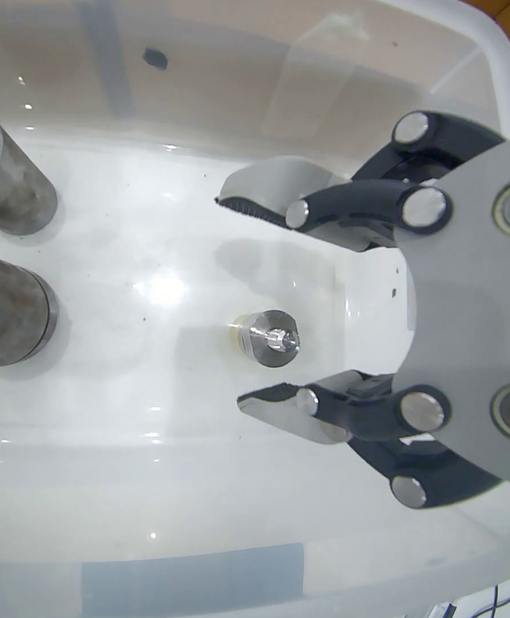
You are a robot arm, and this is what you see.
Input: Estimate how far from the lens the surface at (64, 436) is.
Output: 13.4 centimeters.
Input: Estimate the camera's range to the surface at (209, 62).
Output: 10.5 centimeters.
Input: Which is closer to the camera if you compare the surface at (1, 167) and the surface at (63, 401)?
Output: The surface at (1, 167).
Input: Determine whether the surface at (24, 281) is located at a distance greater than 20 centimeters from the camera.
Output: No.
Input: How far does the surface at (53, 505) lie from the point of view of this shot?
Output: 11.6 centimeters.
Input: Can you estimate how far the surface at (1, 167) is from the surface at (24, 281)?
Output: 4.8 centimeters.
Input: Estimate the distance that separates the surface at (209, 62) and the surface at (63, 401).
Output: 17.7 centimeters.
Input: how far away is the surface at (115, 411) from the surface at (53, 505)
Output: 4.7 centimeters.
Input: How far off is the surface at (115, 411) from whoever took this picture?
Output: 14.1 centimeters.
